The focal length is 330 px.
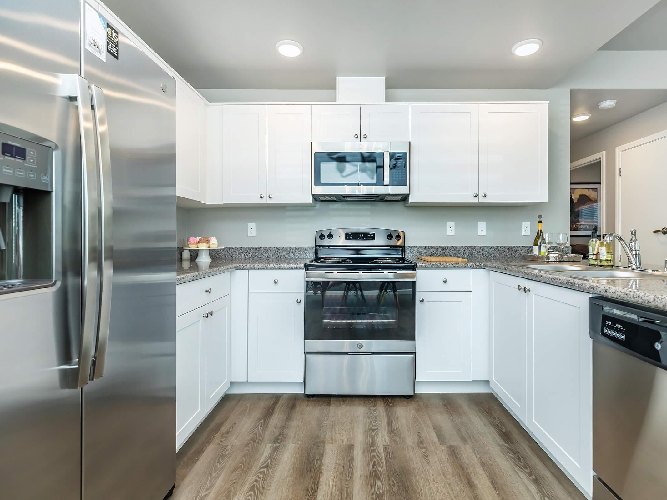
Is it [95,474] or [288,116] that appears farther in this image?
[288,116]

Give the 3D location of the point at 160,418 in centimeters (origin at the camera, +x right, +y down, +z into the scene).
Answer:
(-65, 64, 125)

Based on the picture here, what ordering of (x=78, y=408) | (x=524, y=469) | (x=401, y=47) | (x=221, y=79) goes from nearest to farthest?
(x=78, y=408) < (x=524, y=469) < (x=401, y=47) < (x=221, y=79)

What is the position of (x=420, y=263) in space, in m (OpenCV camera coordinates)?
(0.61, 0.10, 2.27)

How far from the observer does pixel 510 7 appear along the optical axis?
5.76ft

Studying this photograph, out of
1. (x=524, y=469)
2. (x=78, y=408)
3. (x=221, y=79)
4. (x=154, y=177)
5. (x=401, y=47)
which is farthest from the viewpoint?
(x=221, y=79)

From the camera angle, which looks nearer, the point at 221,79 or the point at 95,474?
the point at 95,474

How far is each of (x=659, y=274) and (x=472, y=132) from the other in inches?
57.0

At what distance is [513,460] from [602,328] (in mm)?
867

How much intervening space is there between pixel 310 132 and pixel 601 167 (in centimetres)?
431

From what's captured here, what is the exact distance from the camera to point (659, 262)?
3.40 meters

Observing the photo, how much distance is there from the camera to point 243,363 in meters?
2.23

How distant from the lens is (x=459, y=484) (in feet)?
4.58

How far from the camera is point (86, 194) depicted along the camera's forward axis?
2.80ft

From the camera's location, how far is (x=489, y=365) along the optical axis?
85.8 inches

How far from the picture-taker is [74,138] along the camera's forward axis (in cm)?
85

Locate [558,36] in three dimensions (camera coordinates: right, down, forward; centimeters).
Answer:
(141, -134, 200)

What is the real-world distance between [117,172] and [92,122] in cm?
18

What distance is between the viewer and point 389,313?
7.03 ft

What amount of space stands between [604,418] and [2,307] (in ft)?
5.62

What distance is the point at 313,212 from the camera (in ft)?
9.21

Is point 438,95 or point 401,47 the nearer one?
point 401,47

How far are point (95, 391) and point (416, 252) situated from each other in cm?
232
